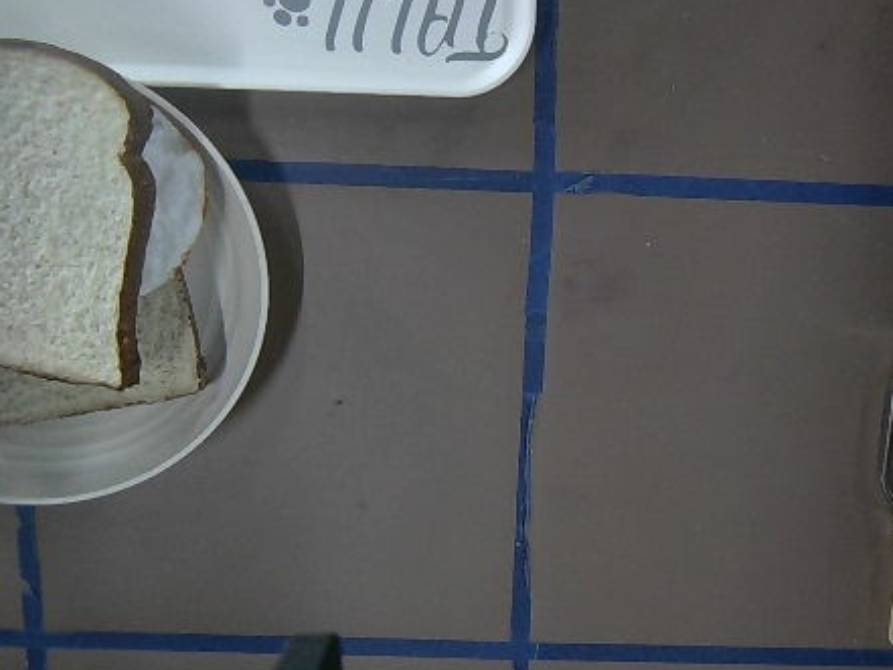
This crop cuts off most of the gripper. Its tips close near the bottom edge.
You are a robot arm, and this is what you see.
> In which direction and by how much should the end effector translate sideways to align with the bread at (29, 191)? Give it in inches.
left: 8
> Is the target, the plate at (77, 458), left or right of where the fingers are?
left
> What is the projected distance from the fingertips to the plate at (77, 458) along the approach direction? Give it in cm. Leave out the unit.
28
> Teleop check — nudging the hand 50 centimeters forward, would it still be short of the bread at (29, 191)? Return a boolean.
False
